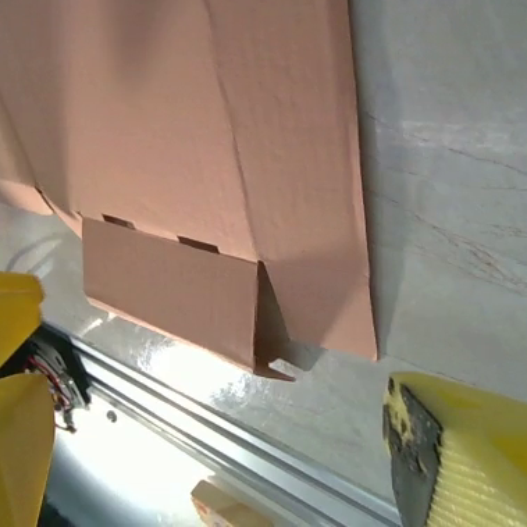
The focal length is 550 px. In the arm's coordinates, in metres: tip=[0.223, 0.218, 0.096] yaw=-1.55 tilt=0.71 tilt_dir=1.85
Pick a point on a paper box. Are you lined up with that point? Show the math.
Paper box: at (110, 39)
Spot straight below the gripper: (421, 176)
Offset right in the picture: about -0.119 m
Offset up in the picture: about 0.012 m
Picture right, in the arm's axes = (cos(yaw), sin(yaw)) = (cos(-1.55), sin(-1.55)) = (0.021, -1.000)
Picture up, in the arm's axes = (-sin(yaw), cos(yaw)) = (1.000, 0.021)
Move = offset right * picture right + offset up * picture up = -0.119 * (0.021, -1.000) + 0.012 * (1.000, 0.021) = (0.010, 0.119) m
Target = tip + move = (0.223, 0.218) + (0.010, 0.119) = (0.233, 0.337) m
Length of the move = sqrt(0.010^2 + 0.119^2) = 0.119 m
Lined up (within 0.02 m)? 0.119 >= 0.02, so no
